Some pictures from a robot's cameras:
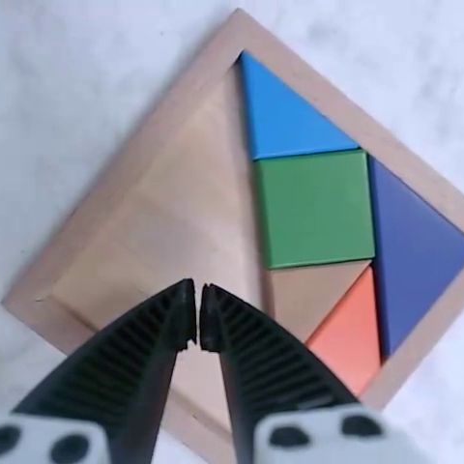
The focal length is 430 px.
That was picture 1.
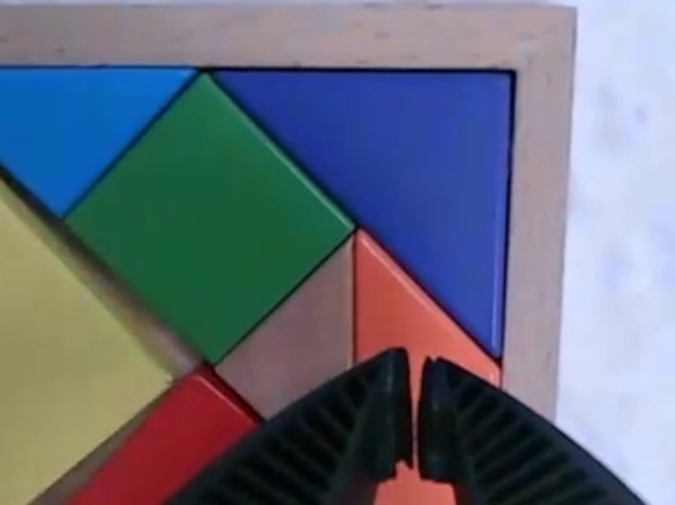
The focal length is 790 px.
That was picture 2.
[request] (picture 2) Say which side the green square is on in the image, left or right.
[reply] left
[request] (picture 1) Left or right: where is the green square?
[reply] right
